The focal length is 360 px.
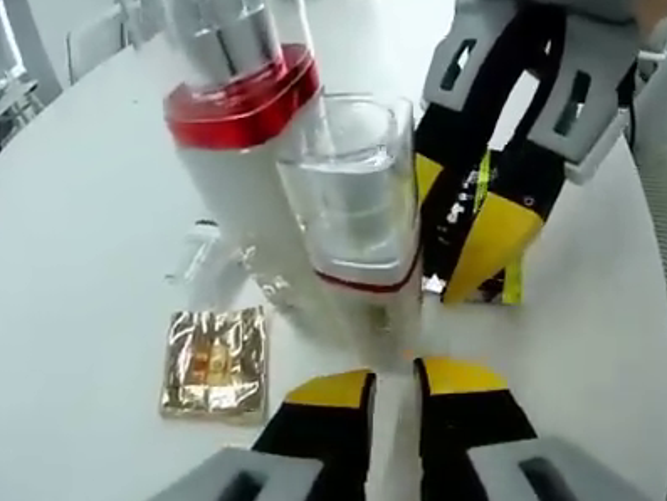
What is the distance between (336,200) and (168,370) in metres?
0.16

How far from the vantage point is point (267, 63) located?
0.08 meters

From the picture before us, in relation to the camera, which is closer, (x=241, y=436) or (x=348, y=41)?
(x=241, y=436)

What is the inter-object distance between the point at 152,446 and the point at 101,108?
56.6 centimetres

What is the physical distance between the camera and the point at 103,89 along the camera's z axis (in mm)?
565

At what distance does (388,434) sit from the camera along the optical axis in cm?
14.0

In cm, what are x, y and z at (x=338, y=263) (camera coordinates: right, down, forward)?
(0.1, 0.3, 9.1)

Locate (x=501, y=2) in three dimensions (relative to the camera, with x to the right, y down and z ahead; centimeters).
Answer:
(6.8, -10.2, 10.9)

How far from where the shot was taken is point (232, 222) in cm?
10.7

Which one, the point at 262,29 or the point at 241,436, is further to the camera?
the point at 241,436

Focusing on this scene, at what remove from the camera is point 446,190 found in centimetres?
13.5

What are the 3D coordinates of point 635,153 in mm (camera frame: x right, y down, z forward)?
(240, -69, 200)

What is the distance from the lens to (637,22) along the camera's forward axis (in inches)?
2.79

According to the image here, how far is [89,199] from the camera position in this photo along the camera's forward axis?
0.31m

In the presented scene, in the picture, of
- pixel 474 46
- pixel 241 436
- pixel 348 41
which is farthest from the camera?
pixel 348 41

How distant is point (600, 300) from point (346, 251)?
0.495ft

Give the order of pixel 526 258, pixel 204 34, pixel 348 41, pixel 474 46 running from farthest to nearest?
1. pixel 348 41
2. pixel 526 258
3. pixel 474 46
4. pixel 204 34

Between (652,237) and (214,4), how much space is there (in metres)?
0.25

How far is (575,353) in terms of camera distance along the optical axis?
0.449 feet

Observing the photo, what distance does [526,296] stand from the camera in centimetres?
16.3

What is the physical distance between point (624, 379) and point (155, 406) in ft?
0.78

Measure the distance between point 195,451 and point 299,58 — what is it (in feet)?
0.57

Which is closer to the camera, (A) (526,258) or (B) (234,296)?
(A) (526,258)
